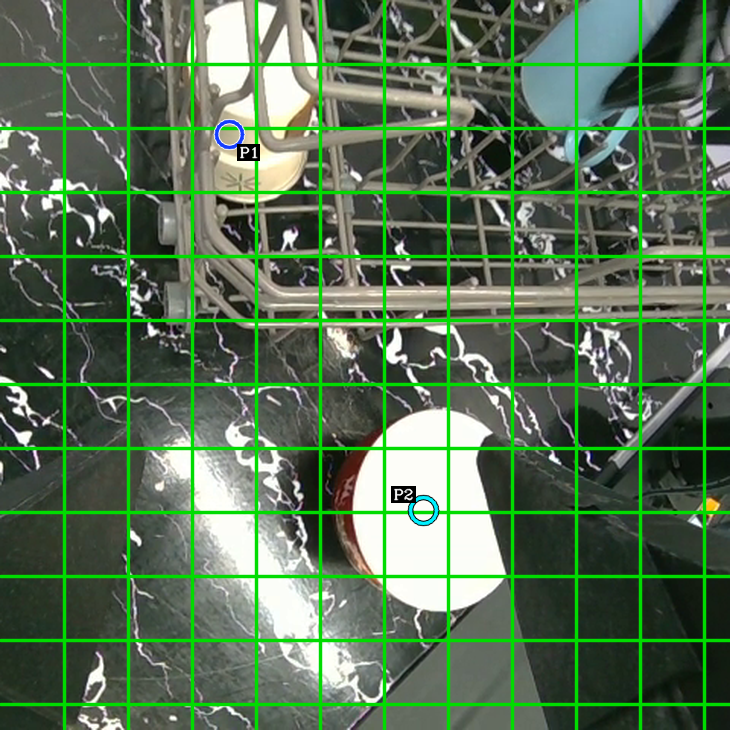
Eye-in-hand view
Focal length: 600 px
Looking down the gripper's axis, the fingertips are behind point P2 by 0.073 metres.
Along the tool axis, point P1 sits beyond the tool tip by 0.218 metres.
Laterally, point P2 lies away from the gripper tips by 0.060 metres right.
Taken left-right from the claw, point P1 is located 0.047 metres left.
